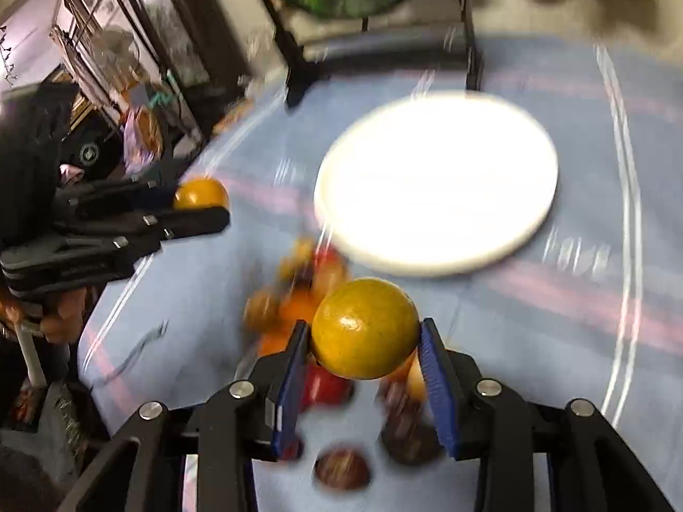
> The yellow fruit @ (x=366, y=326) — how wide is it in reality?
0.038 m.
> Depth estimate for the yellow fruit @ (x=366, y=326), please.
0.103 m.
